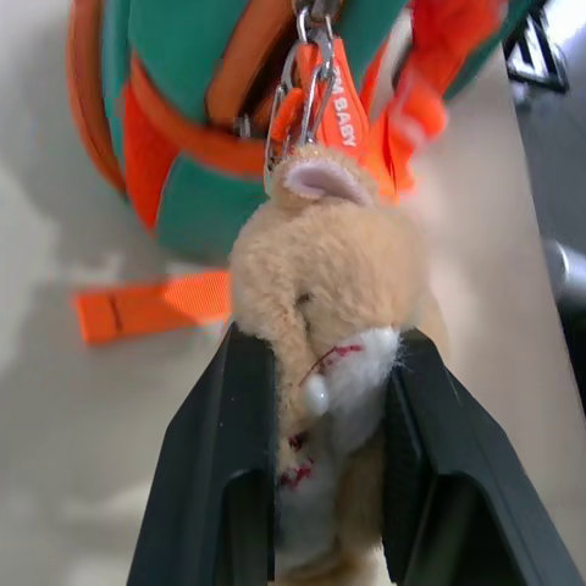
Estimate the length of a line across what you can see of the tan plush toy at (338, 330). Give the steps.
True size ≈ 6.5 cm
Edge pixels: (308, 146), (374, 544)
Size in the image = √((374 − 308)² + (544 − 146)²) = 403 px
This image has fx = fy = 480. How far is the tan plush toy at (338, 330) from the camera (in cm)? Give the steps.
Depth = focal length × true size / size in the image = 480 × 6.5 / 403 = 7.7 cm
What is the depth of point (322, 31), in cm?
9.7
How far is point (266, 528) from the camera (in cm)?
6.3
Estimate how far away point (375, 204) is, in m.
0.085
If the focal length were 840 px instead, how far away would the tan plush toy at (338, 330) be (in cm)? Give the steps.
Depth = focal length × true size / size in the image = 840 × 6.5 / 403 = 13.5 cm
